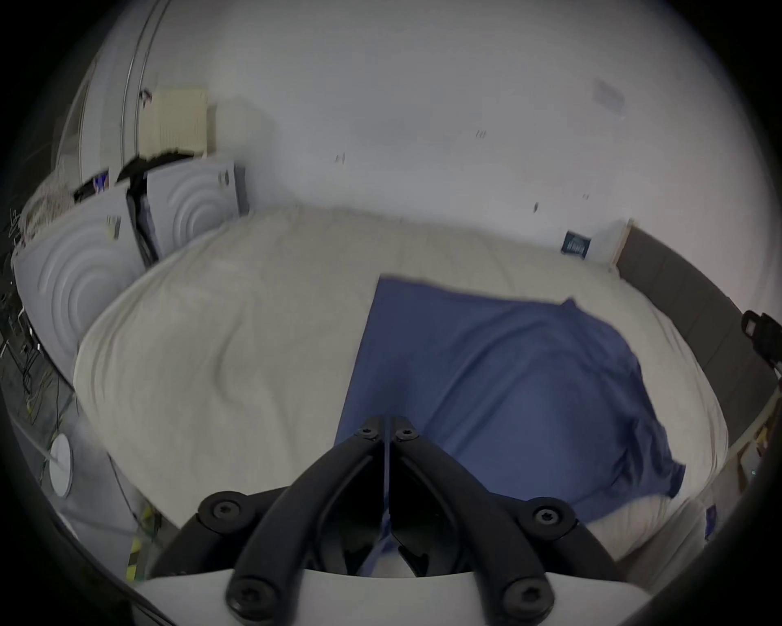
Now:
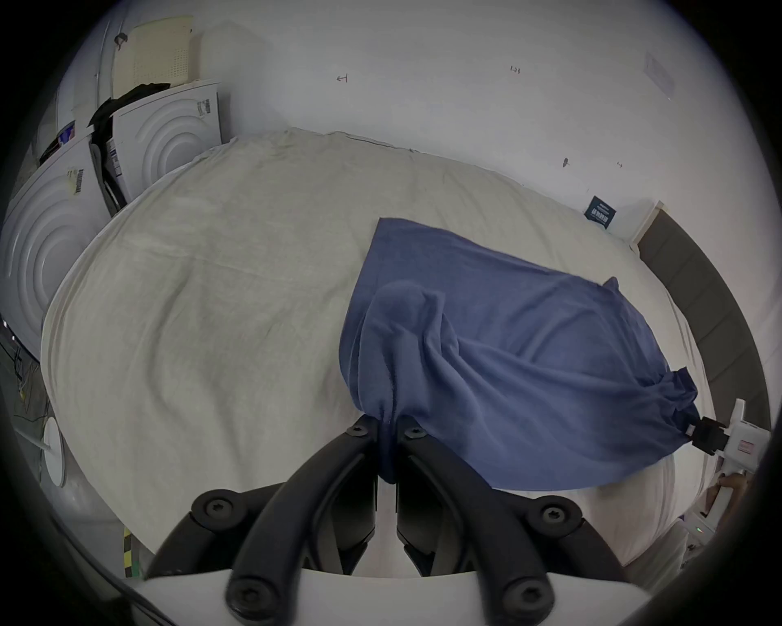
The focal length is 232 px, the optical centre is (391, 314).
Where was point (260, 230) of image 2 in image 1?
[291, 291]
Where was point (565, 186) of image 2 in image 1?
[540, 228]
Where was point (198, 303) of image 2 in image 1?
[251, 339]
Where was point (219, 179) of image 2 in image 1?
[247, 248]
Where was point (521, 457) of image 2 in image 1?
[487, 430]
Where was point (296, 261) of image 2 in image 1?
[321, 312]
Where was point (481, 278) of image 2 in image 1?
[452, 315]
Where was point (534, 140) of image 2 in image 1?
[506, 192]
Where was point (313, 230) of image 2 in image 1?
[330, 291]
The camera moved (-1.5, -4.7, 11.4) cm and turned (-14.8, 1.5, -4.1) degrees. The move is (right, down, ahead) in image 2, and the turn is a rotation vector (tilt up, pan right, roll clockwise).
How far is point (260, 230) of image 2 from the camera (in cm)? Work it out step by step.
Same point in image 1: (291, 291)
Lens distortion: too large to triangulate
Depth by eye ≈ 28.1 cm
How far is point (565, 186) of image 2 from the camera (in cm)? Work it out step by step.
Same point in image 1: (540, 228)
Lens distortion: too large to triangulate
Depth by eye ≈ 74.7 cm
